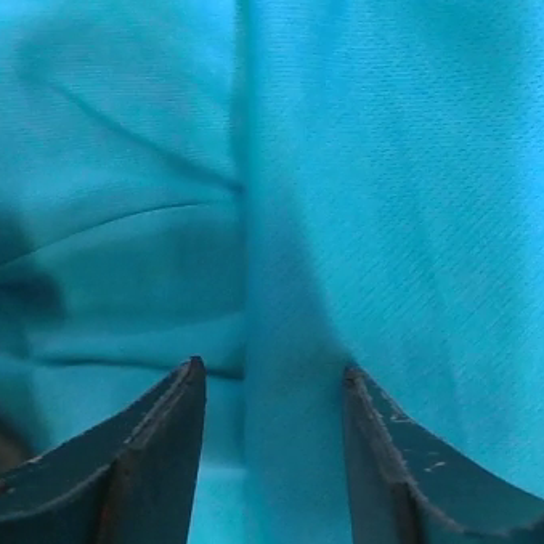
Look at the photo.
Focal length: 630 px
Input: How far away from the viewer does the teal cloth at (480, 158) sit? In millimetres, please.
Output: Approximately 148 millimeters
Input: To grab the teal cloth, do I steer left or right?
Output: Right
